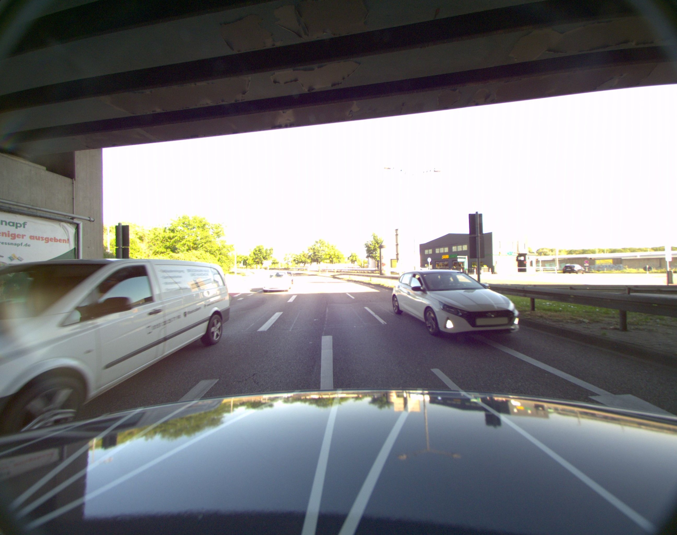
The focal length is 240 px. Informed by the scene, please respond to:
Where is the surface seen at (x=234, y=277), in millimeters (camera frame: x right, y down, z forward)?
(-22400, 1550, 50596)

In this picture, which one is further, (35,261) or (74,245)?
(74,245)

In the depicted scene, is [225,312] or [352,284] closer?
[225,312]

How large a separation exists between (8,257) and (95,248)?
2.24 metres

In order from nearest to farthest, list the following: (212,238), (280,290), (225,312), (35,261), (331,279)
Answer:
(225,312), (35,261), (280,290), (331,279), (212,238)

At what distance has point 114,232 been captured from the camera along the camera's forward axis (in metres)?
9.70

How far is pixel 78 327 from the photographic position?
259 centimetres

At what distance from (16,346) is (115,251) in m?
10.0

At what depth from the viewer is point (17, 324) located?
2.36 m

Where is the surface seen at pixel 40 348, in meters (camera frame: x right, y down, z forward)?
(-2.80, 0.73, 2.22)

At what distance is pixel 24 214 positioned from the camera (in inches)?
232

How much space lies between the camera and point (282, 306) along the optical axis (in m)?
11.6

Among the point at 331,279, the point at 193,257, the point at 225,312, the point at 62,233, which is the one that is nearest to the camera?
the point at 225,312

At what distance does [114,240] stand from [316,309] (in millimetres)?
8708

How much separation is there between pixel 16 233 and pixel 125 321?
672 cm

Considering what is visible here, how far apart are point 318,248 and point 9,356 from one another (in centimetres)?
5769

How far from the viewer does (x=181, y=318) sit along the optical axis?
4227mm

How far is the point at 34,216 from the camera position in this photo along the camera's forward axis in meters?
6.57

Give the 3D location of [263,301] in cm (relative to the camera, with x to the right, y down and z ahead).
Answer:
(-443, 181, 1378)

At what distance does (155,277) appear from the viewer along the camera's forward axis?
12.6ft

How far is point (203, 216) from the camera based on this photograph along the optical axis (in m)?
58.8

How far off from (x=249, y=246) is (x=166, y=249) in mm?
18651
